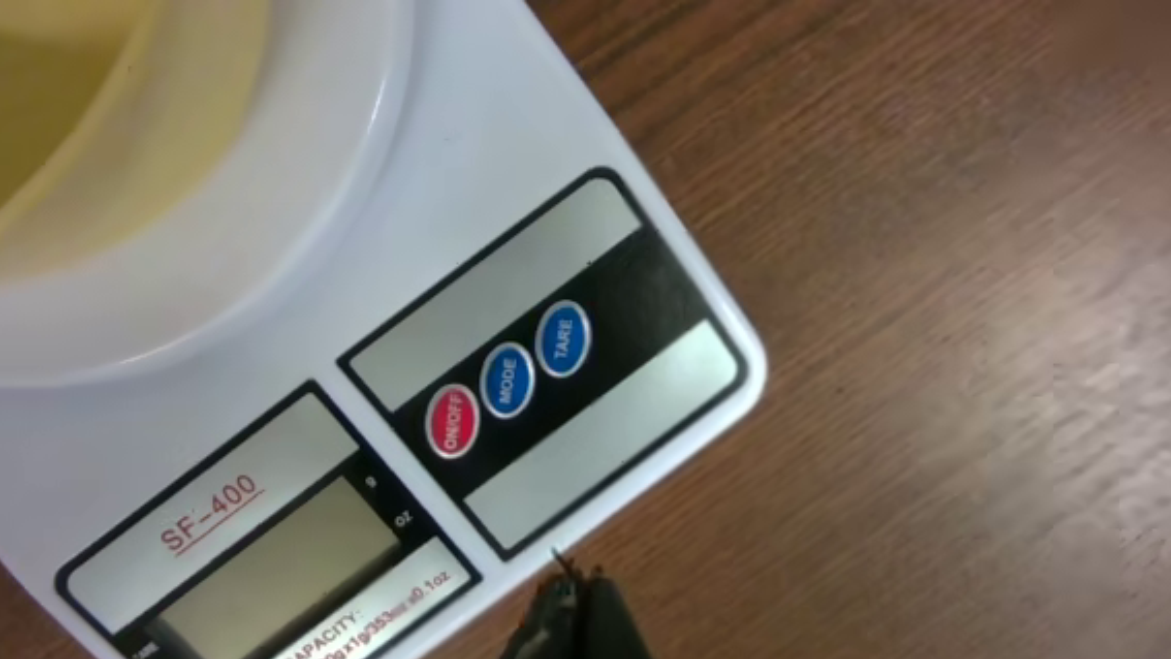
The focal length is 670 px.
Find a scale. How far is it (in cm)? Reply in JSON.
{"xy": [286, 432], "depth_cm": 13.6}
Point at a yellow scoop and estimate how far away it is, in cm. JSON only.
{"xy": [91, 89], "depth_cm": 11.3}
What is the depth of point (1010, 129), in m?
0.162
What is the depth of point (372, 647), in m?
0.146
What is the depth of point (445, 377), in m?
0.138
